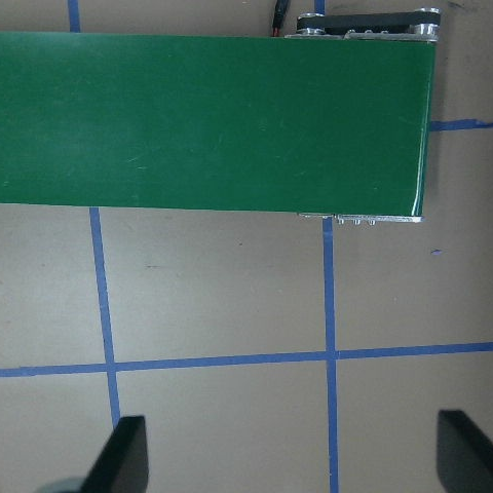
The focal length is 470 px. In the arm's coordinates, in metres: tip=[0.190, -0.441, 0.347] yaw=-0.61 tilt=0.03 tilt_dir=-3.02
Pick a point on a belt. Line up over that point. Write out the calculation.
Belt: at (180, 118)
Spot straight below the gripper: (272, 263)
Offset right in the picture ≈ -0.081 m
Offset up in the picture ≈ 0.142 m
Picture right, in the arm's axes = (cos(yaw), sin(yaw)) = (cos(-0.61), sin(-0.61)) = (0.820, -0.573)
Picture up, in the arm's axes = (-sin(yaw), cos(yaw)) = (0.573, 0.820)
Move = offset right × picture right + offset up × picture up = -0.081 × (0.820, -0.573) + 0.142 × (0.573, 0.820) = (0.015, 0.163) m
Target = tip + move = (0.190, -0.441) + (0.015, 0.163) = (0.205, -0.278) m
Distance to move = √(0.015² + 0.163²) = 0.164 m
Lined up already (within 0.02 m)? 0.164 ≥ 0.02, so no
